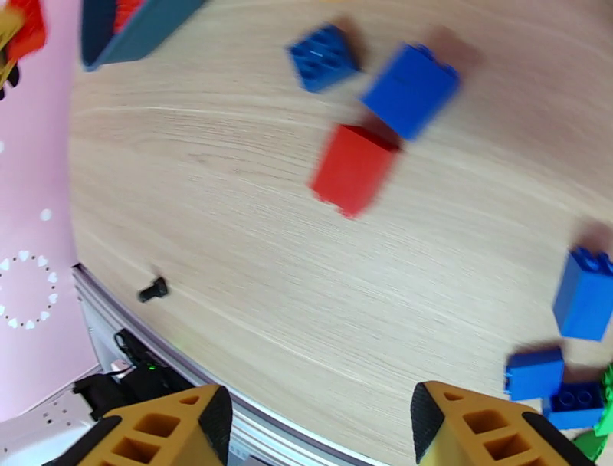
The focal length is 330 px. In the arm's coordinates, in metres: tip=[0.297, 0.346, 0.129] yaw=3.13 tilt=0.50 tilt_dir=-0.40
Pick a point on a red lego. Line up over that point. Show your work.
Red lego: at (358, 157)
Spot straight below the gripper: (409, 270)
Offset right in the image ≈ -0.023 m
Offset up in the image ≈ 0.068 m
Image right, in the arm's axes = (cos(yaw), sin(yaw)) = (cos(3.13), sin(3.13)) = (-1.000, 0.012)
Image up, in the arm's axes = (-sin(yaw), cos(yaw)) = (-0.012, -1.000)
Move = offset right × image right + offset up × image up = -0.023 × (-1.000, 0.012) + 0.068 × (-0.012, -1.000) = (0.022, -0.068) m
Target = tip + move = (0.297, 0.346) + (0.022, -0.068) = (0.319, 0.278) m
Distance to move = √(0.022² + (-0.068)²) = 0.071 m
Lined up to begin with (within 0.02 m)? 0.071 ≥ 0.02, so no
